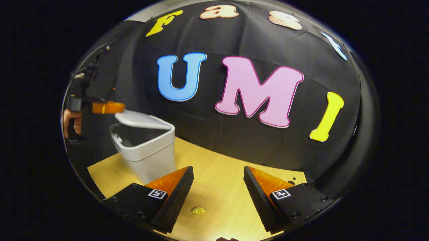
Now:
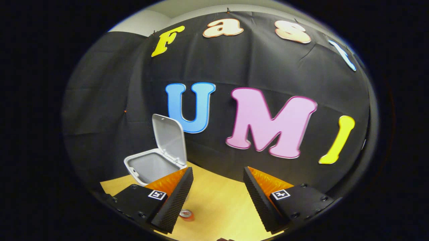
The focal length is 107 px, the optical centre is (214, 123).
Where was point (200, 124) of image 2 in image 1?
[189, 90]
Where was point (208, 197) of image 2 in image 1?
[198, 171]
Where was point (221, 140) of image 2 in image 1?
[210, 107]
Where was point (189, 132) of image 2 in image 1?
[177, 101]
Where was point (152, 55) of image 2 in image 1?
[147, 35]
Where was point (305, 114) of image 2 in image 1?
[293, 83]
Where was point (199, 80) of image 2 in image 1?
[192, 51]
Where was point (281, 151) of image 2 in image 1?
[271, 118]
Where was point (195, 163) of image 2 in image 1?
[183, 137]
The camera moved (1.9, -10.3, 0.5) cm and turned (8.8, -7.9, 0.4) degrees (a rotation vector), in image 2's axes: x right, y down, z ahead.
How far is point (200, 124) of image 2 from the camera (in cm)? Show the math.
In image 1: (189, 90)
Lens distortion: too large to triangulate
Depth by eye ≈ 53.8 cm
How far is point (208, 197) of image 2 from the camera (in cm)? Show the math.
In image 1: (198, 171)
Lens distortion: too large to triangulate
Depth by eye ≈ 44.5 cm
